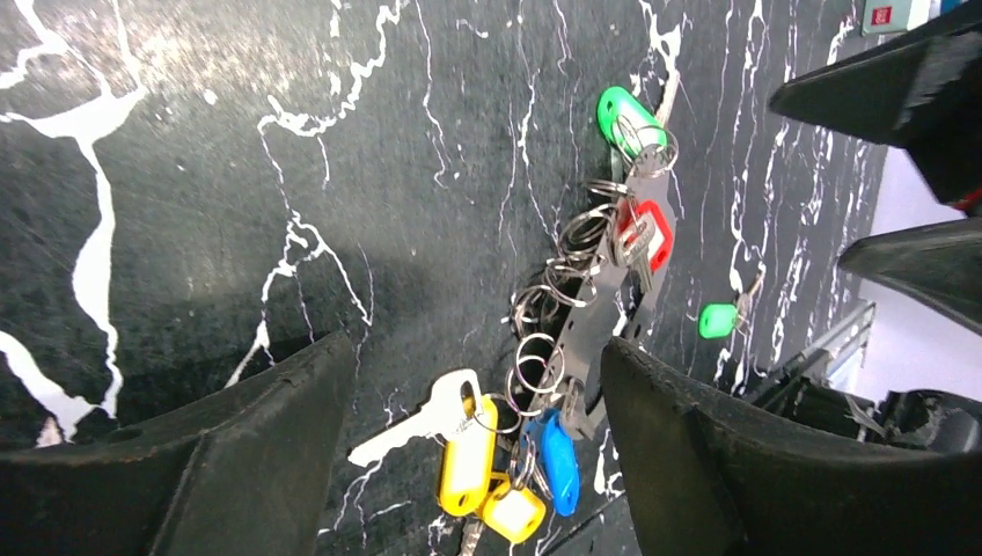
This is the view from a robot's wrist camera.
the yellow tag near (513, 510) separation from fingertips ... 10.4 cm
the silver key near (441, 417) separation from fingertips ... 4.6 cm
the green tag near (618, 104) separation from fingertips ... 12.8 cm
